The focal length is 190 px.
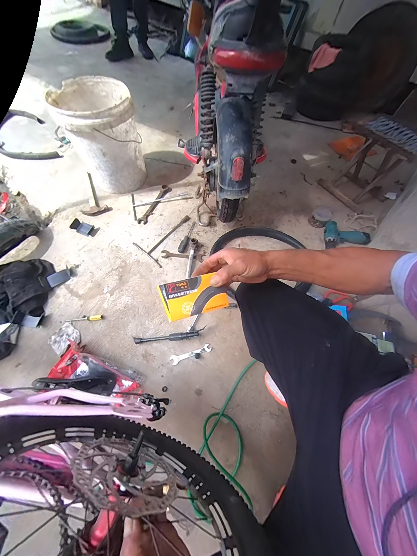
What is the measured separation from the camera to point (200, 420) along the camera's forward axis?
622 millimetres

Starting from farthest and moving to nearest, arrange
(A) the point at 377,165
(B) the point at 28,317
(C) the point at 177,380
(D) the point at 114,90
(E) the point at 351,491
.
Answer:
(A) the point at 377,165
(D) the point at 114,90
(B) the point at 28,317
(C) the point at 177,380
(E) the point at 351,491

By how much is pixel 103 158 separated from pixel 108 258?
44.6 cm

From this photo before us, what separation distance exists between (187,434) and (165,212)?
937 mm

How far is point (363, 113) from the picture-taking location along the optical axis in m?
1.703

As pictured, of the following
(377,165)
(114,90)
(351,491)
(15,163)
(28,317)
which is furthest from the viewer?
(15,163)

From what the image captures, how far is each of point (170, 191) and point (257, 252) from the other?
858 millimetres

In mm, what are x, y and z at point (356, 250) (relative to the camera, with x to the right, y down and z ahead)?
(284, -53, 363)

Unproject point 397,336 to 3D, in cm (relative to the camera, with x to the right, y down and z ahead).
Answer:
(72.7, 22.5, 72.9)

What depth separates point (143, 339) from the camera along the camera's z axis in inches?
27.80

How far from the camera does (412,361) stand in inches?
27.18

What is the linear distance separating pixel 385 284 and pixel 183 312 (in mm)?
367

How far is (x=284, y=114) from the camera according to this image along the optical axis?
4.838ft

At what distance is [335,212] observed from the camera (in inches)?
42.23

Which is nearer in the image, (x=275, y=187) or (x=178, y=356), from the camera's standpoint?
(x=178, y=356)

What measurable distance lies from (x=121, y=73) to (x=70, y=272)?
6.749 feet

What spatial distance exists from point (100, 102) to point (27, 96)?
1089 millimetres

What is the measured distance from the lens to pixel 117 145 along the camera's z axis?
0.832 m

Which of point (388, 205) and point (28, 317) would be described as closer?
point (28, 317)

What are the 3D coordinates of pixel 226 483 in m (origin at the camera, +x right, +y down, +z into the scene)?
(0.034, 0.392, 0.363)

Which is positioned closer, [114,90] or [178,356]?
[178,356]

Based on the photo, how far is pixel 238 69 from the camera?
41.6cm

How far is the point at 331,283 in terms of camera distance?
0.370 metres
